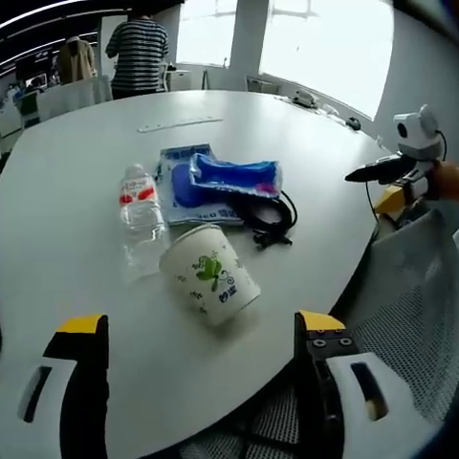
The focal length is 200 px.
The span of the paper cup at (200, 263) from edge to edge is 8.0 cm.
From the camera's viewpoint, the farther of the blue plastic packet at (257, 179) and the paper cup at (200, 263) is the blue plastic packet.
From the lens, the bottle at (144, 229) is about 21.2 cm away.
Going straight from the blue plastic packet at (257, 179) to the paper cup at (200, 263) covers 17.9 cm.
